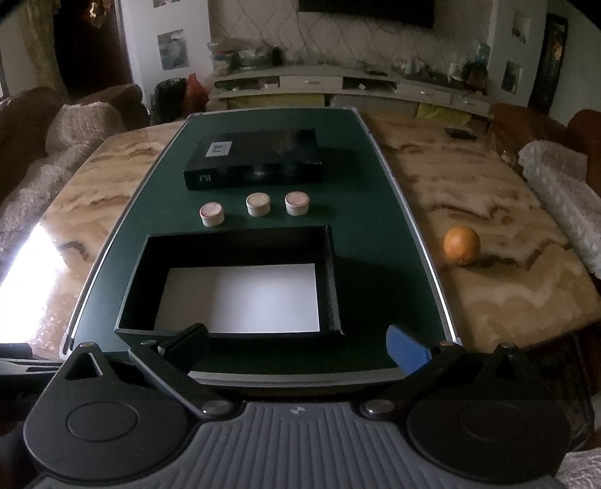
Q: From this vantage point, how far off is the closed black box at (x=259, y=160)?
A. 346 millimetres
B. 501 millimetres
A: B
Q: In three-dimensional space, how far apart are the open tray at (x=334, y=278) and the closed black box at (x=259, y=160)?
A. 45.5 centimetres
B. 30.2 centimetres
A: B
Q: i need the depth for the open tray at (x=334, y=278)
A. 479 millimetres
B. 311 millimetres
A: B
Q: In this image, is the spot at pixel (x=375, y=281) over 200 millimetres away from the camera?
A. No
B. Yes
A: B
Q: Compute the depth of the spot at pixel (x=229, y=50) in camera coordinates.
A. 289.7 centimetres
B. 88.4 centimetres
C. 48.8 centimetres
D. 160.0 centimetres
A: D
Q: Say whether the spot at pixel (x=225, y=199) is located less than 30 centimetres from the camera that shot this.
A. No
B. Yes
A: A
